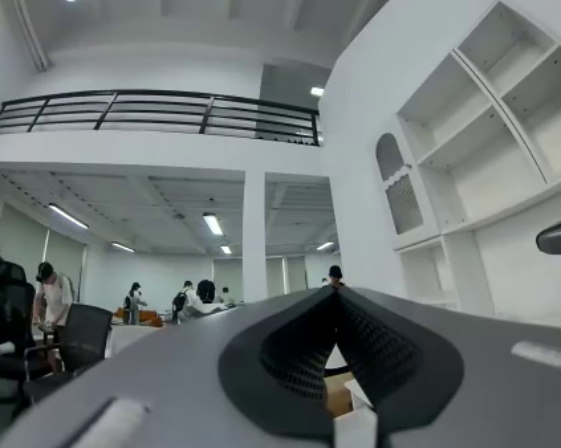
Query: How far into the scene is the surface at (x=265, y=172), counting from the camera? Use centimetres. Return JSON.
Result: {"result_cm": 213.5}
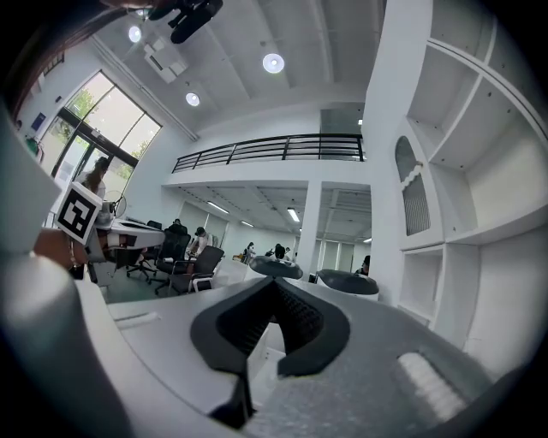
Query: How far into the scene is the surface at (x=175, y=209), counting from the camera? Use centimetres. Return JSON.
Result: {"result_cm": 443.9}
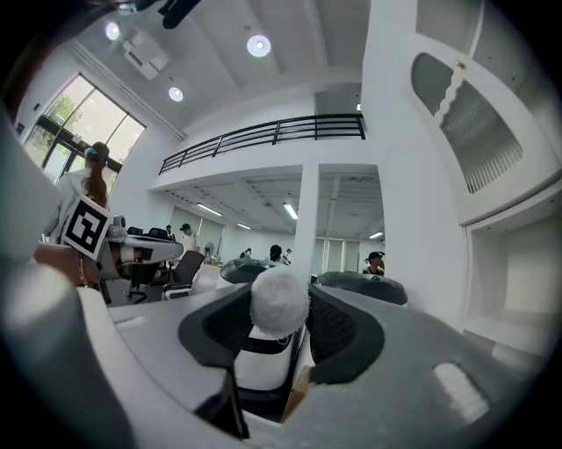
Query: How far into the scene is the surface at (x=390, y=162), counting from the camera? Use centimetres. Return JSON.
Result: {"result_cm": 103.2}
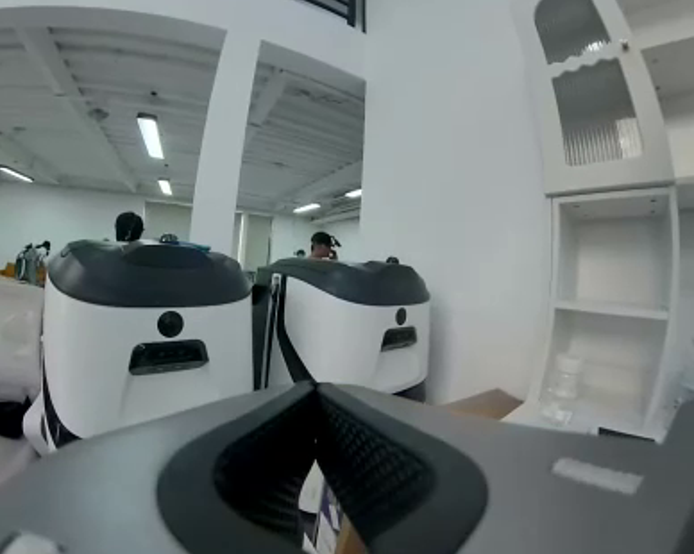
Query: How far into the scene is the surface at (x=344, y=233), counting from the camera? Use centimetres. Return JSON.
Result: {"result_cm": 531.8}
